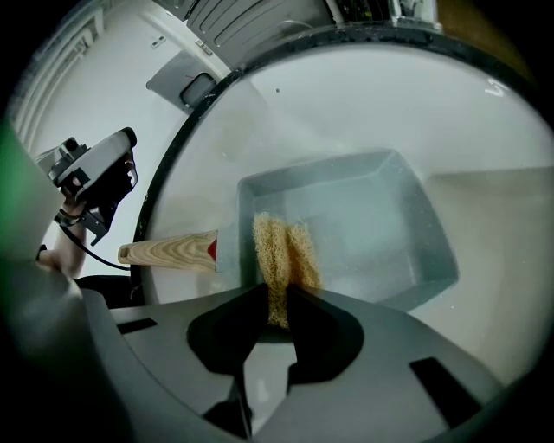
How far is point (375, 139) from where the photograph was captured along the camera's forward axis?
128mm

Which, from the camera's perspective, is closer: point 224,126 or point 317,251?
point 317,251

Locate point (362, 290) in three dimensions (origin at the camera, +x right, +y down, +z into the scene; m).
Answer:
(0.083, 0.069, 0.107)

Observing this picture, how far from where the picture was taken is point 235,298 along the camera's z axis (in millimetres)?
73

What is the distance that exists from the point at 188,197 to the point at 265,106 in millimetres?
176

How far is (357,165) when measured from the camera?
0.455 feet

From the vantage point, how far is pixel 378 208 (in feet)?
0.425

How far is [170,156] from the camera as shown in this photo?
12.9 cm

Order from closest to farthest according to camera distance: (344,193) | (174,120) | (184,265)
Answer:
(184,265)
(344,193)
(174,120)

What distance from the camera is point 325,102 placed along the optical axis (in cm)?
12.4

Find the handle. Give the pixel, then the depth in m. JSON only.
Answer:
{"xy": [169, 253], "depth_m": 0.101}

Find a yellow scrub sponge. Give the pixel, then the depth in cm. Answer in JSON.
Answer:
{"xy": [281, 252], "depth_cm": 10.7}

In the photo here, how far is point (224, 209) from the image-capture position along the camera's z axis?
0.149m

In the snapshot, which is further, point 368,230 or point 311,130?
point 311,130

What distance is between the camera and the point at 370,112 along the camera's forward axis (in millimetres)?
108

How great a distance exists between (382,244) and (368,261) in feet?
0.082

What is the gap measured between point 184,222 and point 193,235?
53mm

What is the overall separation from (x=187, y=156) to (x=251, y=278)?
6.72 inches

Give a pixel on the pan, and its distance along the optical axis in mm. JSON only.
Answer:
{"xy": [372, 226], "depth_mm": 125}

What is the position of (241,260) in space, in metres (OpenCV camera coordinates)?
(-0.032, 0.034, 0.106)
